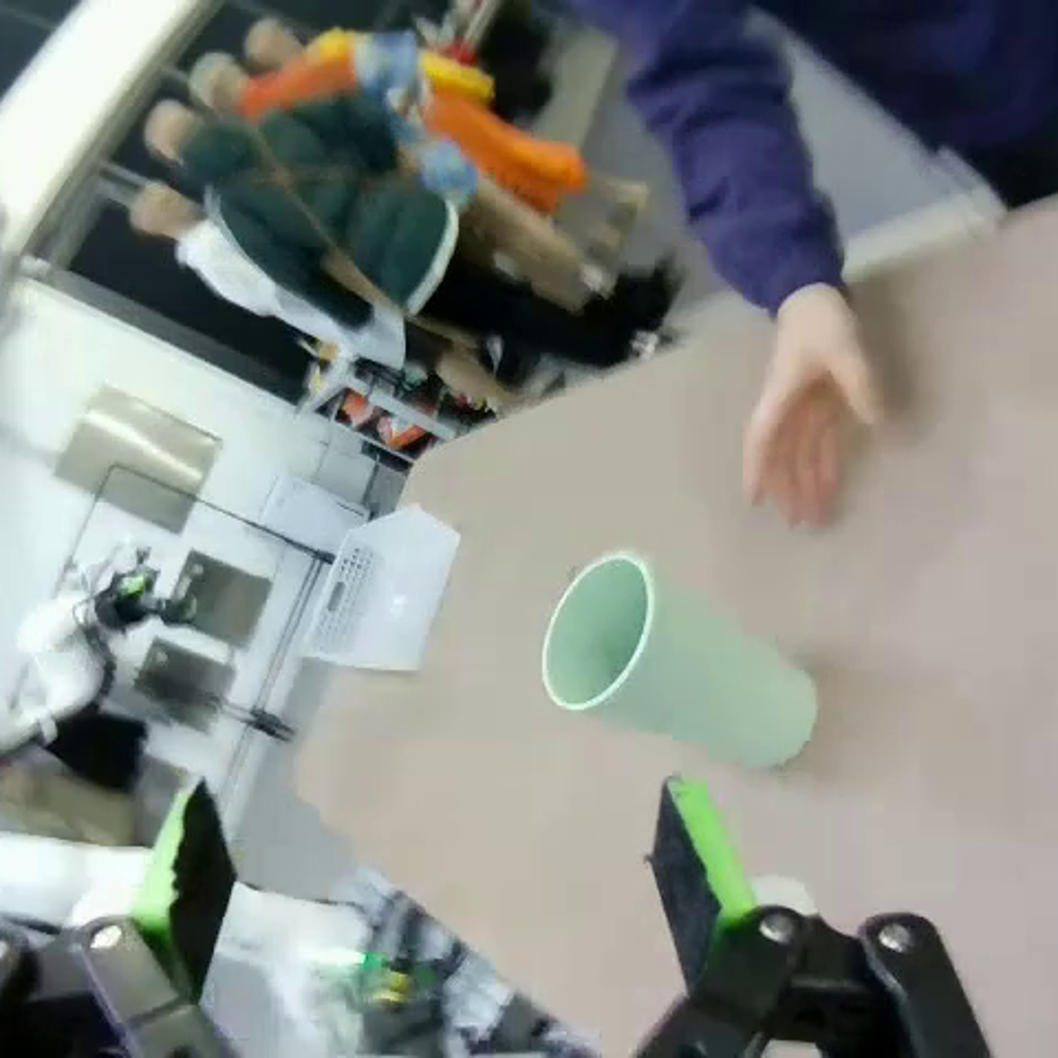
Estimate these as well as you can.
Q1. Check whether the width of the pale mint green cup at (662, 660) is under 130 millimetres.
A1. Yes

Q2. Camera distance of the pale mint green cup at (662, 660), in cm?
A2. 37.3 centimetres

